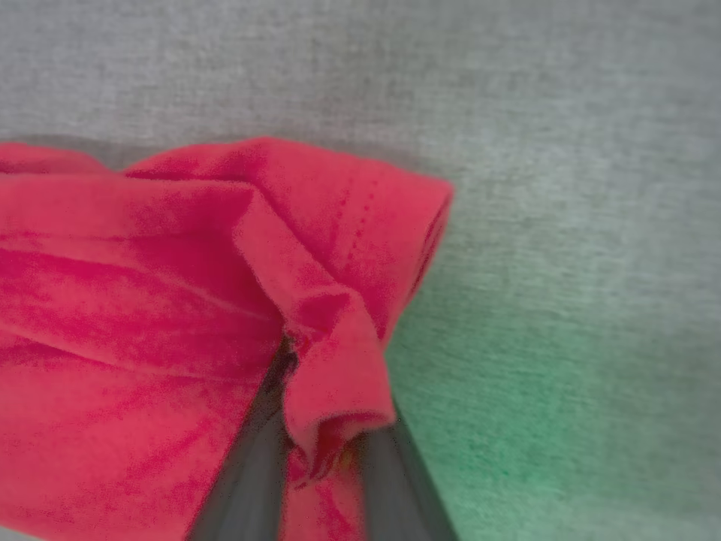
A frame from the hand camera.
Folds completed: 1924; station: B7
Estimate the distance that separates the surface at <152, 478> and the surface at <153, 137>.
0.097 meters.
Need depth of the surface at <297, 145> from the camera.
0.080 meters.
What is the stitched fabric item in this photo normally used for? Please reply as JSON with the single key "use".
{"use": "wearing as clothing"}
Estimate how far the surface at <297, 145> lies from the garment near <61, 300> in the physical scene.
0.076 meters.
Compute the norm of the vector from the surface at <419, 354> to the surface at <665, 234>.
0.059 meters.
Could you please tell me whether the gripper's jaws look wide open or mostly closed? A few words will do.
Mostly closed
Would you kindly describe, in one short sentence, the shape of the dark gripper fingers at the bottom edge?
They are long and narrow, tapering towards their tips.
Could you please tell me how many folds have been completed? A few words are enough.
1924 folds
